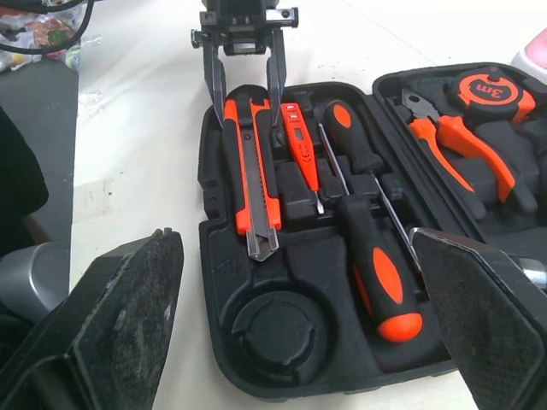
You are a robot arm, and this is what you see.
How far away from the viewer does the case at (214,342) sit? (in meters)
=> 0.164 meters.
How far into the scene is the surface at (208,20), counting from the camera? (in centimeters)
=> 26.0 centimeters.
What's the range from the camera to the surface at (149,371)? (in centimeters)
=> 7.1 centimeters.
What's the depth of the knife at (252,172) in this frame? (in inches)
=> 9.2 inches.
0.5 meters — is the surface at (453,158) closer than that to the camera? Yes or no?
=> Yes.
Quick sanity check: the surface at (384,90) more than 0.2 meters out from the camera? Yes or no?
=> Yes.
